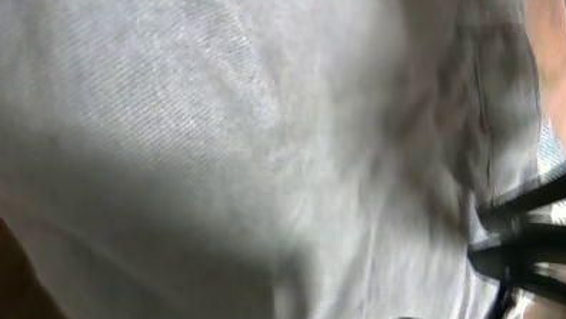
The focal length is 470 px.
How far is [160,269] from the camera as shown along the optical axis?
114 millimetres

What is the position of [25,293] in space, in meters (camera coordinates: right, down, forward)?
(-0.060, 0.031, 0.106)

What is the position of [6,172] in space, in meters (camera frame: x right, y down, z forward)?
(-0.059, 0.003, 0.098)

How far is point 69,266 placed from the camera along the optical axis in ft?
0.341

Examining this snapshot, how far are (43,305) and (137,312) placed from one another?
22mm

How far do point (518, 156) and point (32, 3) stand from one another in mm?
250

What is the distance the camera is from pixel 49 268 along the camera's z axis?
104 mm

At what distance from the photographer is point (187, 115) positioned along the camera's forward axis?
4.65 inches

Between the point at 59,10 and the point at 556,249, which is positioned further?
the point at 556,249

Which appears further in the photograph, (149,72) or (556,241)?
(556,241)

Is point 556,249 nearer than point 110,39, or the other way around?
point 110,39

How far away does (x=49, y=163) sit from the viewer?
10.0cm

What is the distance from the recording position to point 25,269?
0.345 feet

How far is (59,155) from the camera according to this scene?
10.1 cm

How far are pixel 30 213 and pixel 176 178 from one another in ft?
0.110

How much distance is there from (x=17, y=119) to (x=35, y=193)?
0.016 metres

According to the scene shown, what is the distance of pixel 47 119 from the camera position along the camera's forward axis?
0.325 ft

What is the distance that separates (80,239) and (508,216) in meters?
0.155

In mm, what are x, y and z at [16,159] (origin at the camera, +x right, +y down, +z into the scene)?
(-57, 0, 98)

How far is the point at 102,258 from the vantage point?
107 millimetres
